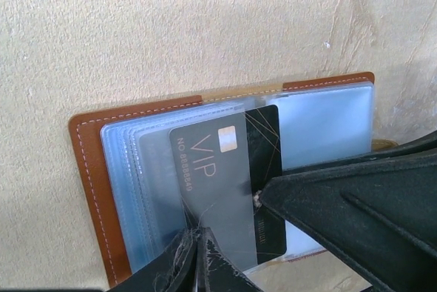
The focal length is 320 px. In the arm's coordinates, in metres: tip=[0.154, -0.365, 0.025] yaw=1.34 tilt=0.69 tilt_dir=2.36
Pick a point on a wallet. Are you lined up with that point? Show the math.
Wallet: at (91, 170)
Where the gripper would land, going straight down: (185, 222)
Gap right in the image ≈ -0.042 m
Gap up in the image ≈ 0.031 m
Image right, in the arm's axes = (cos(yaw), sin(yaw)) = (cos(1.34), sin(1.34)) = (0.229, 0.973)
Image up, in the arm's axes = (-sin(yaw), cos(yaw)) = (-0.973, 0.229)
Move = gap right × image right + gap up × image up = -0.042 × (0.229, 0.973) + 0.031 × (-0.973, 0.229) = (-0.040, -0.034) m
Goal = tip + move = (0.154, -0.365) + (-0.040, -0.034) = (0.114, -0.399) m
Distance to move = √((-0.040)² + (-0.034)²) = 0.052 m
Lined up (within 0.02 m)? 0.052 ≥ 0.02, so no
